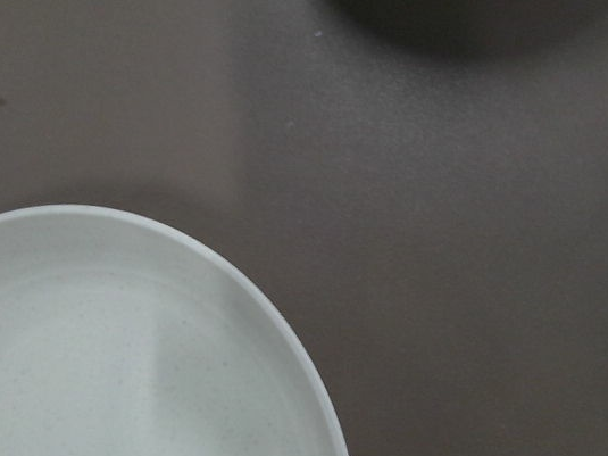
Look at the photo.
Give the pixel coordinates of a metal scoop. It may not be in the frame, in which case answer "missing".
missing
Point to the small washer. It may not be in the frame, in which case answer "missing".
missing
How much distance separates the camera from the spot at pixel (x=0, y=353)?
Somewhere near 19.3 centimetres.
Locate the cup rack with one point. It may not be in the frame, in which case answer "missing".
missing
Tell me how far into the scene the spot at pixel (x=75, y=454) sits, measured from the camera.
Somewhere near 18.7 centimetres.
